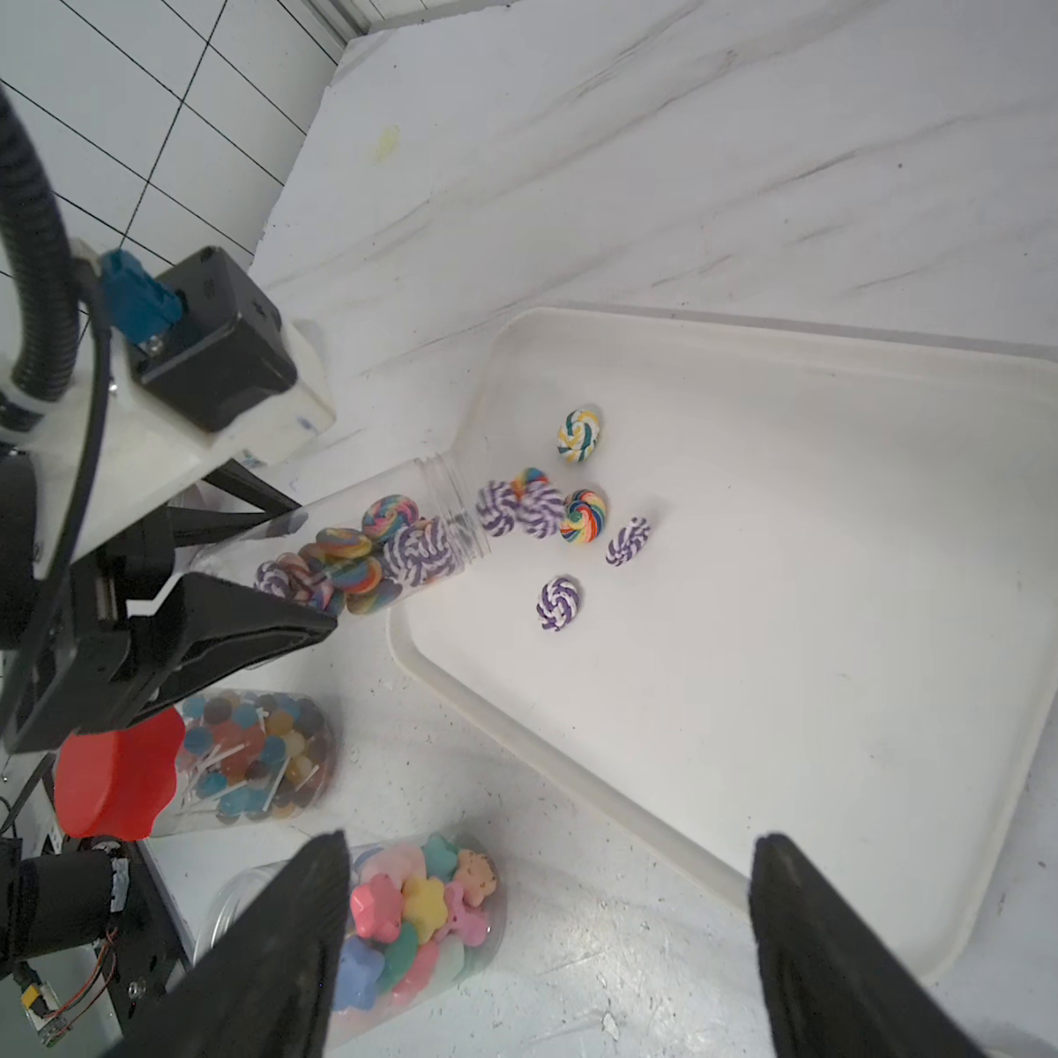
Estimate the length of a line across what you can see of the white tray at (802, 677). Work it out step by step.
Physical size ≈ 22.8 cm
Edges: (654, 846), (838, 337)
Size in pixels = √((838 − 654)² + (846 − 337)²) = 541 px
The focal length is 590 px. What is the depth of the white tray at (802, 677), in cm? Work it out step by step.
Depth = focal length × physical size / size in pixels = 590 × 22.8 / 541 = 24.9 cm
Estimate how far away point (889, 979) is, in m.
0.065
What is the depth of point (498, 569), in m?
0.344
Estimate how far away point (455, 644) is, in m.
0.349
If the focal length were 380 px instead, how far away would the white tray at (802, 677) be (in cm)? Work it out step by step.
Depth = focal length × physical size / size in pixels = 380 × 22.8 / 541 = 16.0 cm
